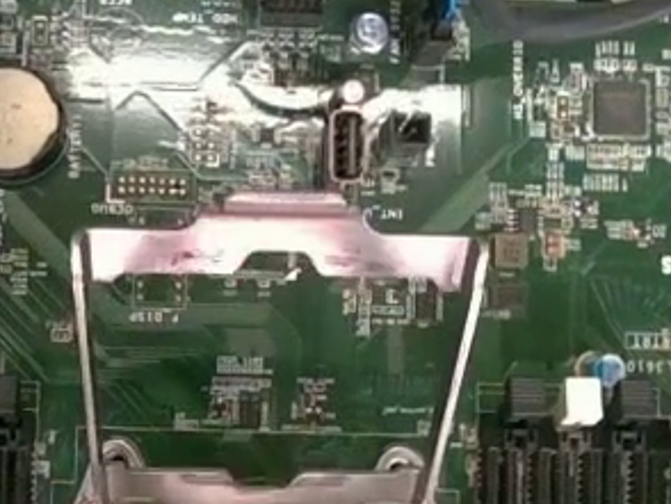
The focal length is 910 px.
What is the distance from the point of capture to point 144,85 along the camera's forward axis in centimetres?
18.2

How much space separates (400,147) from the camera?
0.18 m

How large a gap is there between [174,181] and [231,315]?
0.03 metres

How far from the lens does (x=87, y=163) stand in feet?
0.58

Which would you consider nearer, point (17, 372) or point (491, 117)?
point (17, 372)

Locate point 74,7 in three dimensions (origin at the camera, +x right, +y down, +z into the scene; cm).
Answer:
(-5.2, -4.9, 18.3)

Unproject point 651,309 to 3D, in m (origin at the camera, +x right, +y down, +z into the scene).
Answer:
(0.063, 0.012, 0.190)

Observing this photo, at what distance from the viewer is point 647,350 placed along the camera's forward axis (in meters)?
0.19

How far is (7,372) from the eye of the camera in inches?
6.65

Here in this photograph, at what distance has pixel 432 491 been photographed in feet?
0.57

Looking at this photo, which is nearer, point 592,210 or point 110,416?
point 110,416

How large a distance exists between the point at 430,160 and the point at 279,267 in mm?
37

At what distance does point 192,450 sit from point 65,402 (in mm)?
27

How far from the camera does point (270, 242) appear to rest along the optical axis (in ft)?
0.45

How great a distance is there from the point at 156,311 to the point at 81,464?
3.3 cm

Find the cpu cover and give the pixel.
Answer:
[277,245]

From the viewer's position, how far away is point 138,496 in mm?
166
